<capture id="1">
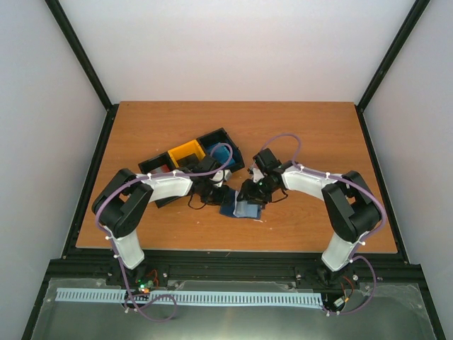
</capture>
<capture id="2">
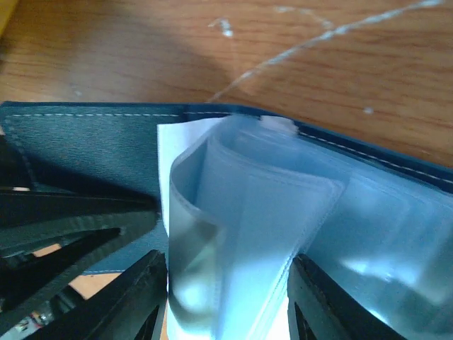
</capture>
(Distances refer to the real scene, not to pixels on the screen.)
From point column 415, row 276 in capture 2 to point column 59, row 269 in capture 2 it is 12.9 cm.
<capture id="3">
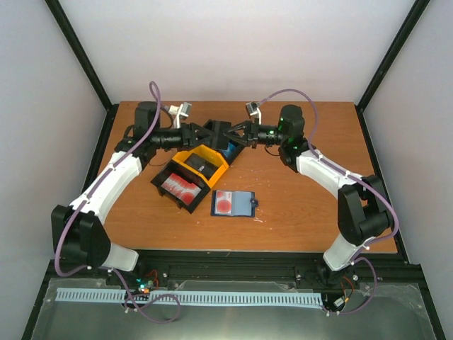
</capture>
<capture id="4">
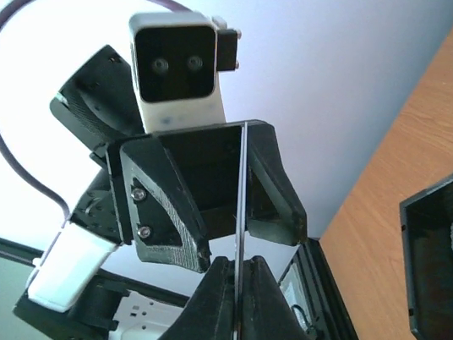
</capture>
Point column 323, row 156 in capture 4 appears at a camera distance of 70.3 cm.
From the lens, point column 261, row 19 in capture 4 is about 59.9 cm away.
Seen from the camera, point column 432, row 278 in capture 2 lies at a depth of 7.9 cm.
